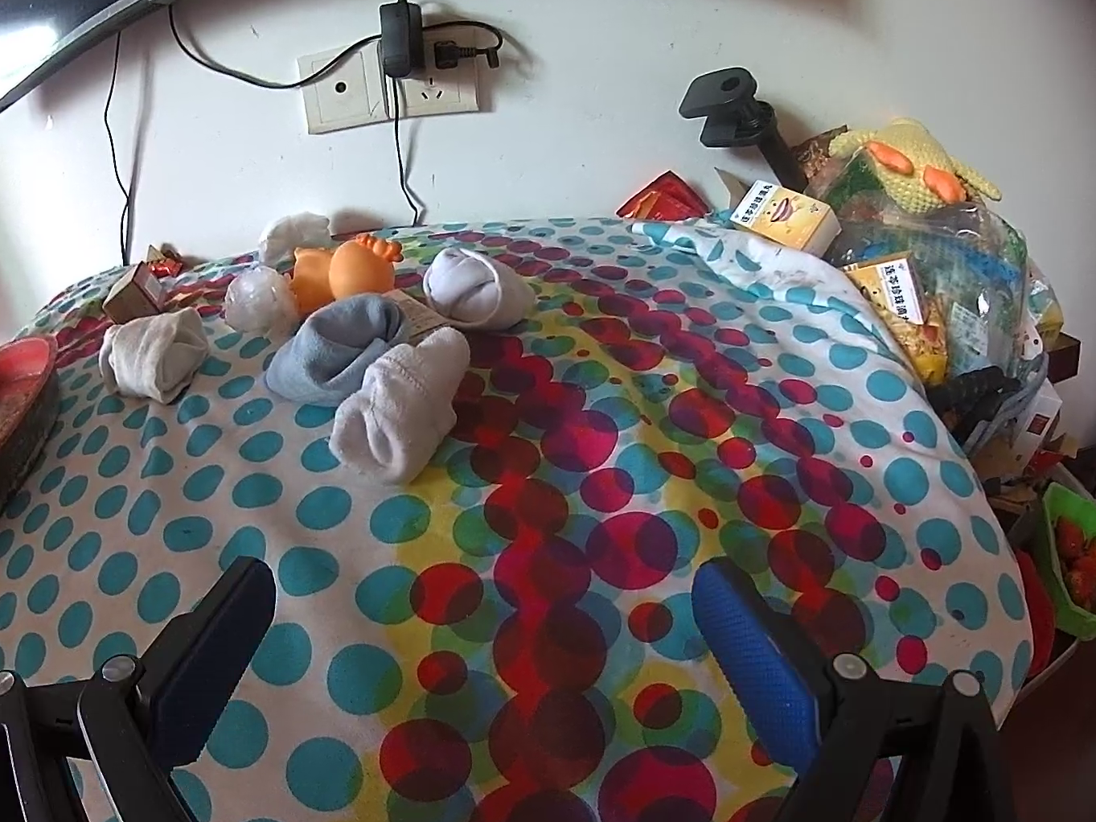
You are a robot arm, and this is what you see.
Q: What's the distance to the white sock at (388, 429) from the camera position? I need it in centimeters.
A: 19 centimeters.
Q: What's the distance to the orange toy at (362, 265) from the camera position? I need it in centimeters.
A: 31 centimeters.
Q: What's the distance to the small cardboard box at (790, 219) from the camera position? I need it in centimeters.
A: 32 centimeters.
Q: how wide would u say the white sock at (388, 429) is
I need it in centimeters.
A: 4 centimeters.
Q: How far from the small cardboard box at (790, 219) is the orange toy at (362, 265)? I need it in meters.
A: 0.33 meters.
